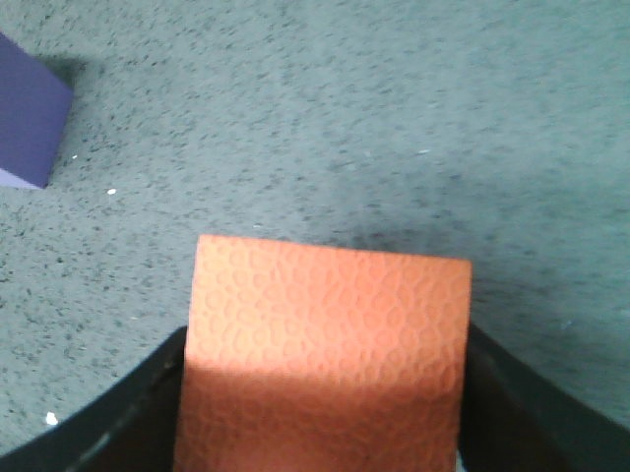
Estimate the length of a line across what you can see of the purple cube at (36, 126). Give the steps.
Physical span ≈ 6.4 cm
Edges: (36, 59), (36, 188)
Span in the image = 188 - 59 = 129 px
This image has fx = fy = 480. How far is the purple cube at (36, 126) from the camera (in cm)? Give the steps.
Depth = focal length · physical span / span in the image = 480 · 6.4 / 129 = 23.8 cm
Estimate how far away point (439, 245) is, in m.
0.22
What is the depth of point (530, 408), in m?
0.07
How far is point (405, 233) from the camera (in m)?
0.22
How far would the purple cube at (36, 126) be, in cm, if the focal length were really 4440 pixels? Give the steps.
Depth = focal length · physical span / span in the image = 4440 · 6.4 / 129 = 220.3 cm
